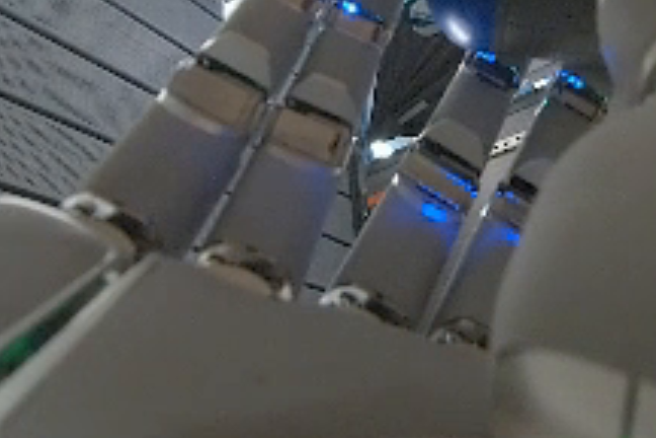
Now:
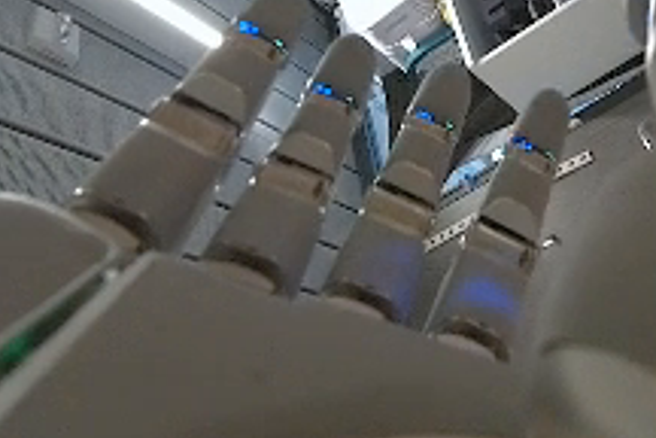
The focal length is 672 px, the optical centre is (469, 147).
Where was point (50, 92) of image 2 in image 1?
out of view
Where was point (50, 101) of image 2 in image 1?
out of view
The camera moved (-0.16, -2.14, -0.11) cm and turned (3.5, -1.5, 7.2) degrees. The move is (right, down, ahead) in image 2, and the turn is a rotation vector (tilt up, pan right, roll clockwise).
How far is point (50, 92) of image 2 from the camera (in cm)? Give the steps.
Same point in image 1: out of view, so can't triangulate
Depth ~ 170.1 cm
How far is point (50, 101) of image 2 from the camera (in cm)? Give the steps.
Same point in image 1: out of view, so can't triangulate
Depth ~ 168.8 cm
